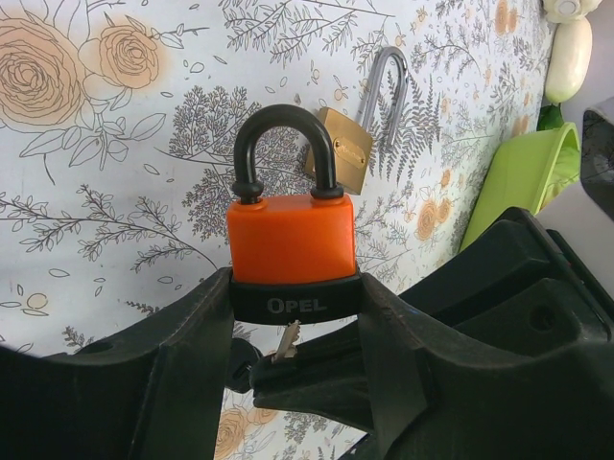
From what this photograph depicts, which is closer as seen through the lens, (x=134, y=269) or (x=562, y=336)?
(x=562, y=336)

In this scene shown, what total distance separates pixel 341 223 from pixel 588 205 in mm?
97

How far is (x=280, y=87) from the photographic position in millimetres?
231

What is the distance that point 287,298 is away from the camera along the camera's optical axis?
0.126m

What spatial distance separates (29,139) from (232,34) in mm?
112

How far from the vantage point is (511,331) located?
12.3 centimetres

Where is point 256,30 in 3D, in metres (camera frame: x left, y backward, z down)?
(0.024, -0.210, -0.114)

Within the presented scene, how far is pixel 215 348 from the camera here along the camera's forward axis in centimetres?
11.6

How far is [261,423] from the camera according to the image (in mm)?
284

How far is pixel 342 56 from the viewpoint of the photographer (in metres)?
0.264

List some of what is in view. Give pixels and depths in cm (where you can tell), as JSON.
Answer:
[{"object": "orange padlock", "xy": [291, 239], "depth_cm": 12.1}, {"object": "key", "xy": [287, 341]}]

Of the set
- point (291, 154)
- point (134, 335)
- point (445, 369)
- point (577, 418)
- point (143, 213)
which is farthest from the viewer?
point (291, 154)

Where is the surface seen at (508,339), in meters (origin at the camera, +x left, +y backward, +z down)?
(-0.069, -0.123, 0.035)

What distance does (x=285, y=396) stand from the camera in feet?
0.500

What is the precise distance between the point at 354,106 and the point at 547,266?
7.64 inches

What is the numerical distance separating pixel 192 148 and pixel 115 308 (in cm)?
9.0

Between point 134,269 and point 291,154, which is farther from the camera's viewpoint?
point 291,154

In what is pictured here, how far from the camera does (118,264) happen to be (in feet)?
0.598
